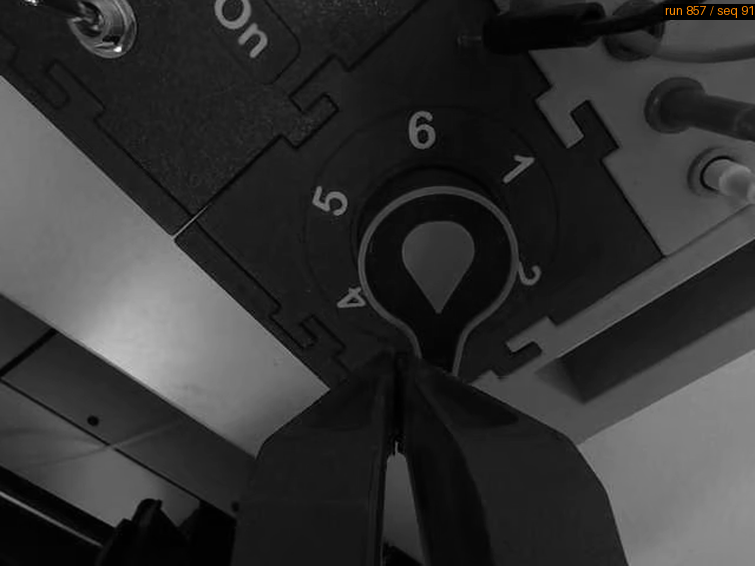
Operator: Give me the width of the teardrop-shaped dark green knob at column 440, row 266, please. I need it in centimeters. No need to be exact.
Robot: approx. 4 centimeters
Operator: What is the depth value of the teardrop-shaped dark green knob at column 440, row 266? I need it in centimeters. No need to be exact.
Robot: approx. 13 centimeters
